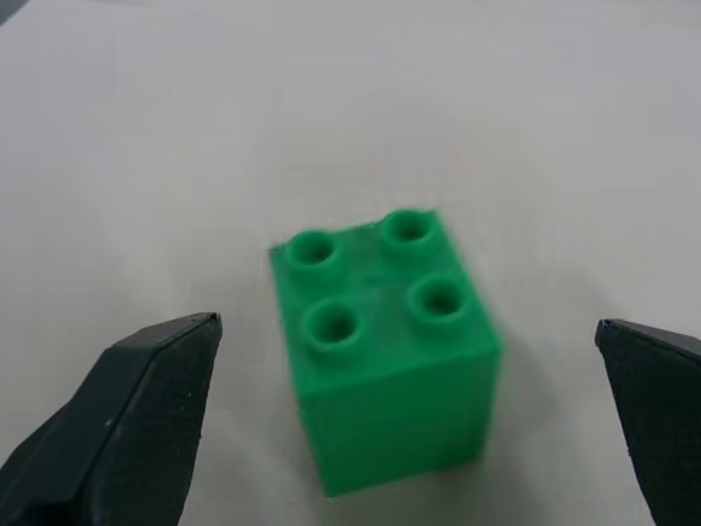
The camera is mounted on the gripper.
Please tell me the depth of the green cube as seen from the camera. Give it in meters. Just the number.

0.090

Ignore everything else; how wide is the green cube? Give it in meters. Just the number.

0.032

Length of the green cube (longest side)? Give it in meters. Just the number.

0.050

